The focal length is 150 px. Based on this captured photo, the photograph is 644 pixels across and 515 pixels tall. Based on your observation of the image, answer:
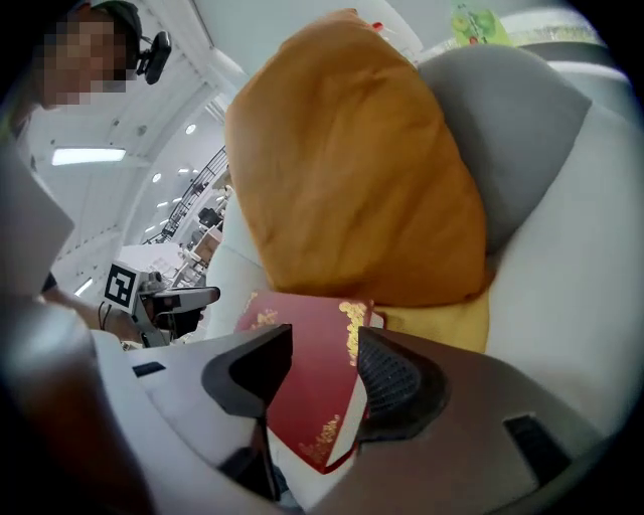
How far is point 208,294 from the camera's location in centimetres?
22.0

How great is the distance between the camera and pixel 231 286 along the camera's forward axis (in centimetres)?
37.0

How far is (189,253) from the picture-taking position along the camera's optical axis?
351.3cm

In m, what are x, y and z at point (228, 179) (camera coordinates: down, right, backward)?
(-0.546, -0.690, -0.944)

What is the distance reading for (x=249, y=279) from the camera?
0.38m

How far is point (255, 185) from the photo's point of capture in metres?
0.23

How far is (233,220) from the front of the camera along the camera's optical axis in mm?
392

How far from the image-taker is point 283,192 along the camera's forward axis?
21.0 centimetres

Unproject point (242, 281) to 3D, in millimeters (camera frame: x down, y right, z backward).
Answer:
(73, -217, -376)

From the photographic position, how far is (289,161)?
0.18 metres

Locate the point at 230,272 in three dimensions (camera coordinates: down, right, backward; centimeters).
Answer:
(5.2, -26.0, -38.9)

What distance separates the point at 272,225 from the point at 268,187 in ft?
0.20

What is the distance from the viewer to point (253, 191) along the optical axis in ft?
0.77
